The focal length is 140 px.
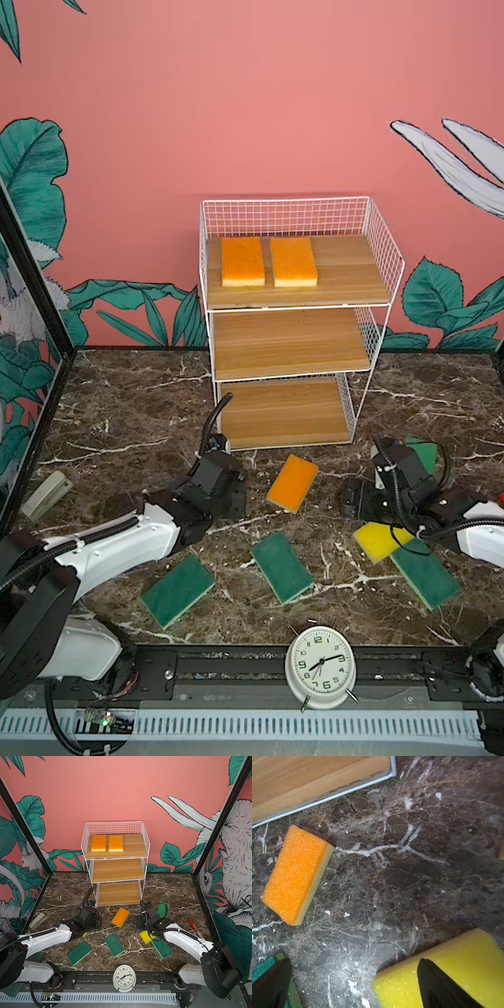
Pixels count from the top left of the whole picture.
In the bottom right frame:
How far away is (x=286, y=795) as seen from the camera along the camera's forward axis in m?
0.199

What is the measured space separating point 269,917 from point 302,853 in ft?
0.395

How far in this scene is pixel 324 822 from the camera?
0.198 m

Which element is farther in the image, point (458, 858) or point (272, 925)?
point (272, 925)

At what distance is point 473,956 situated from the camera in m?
0.131

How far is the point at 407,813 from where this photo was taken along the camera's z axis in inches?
6.89

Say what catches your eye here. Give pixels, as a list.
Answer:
- green sponge [262, 971]

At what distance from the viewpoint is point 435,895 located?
161 mm

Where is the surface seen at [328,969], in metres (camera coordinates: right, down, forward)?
(-0.066, 0.110, 0.176)

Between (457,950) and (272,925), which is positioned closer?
(457,950)

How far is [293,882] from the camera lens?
177 millimetres

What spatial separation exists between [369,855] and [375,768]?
0.313 feet

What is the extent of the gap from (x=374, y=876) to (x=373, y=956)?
0.089 metres

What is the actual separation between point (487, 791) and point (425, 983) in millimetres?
175

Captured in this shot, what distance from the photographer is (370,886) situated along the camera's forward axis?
0.577 ft

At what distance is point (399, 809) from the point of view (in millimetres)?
177

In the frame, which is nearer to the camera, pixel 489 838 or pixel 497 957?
pixel 497 957

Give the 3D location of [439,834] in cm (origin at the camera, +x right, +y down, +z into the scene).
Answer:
(6.3, -4.7, 16.7)
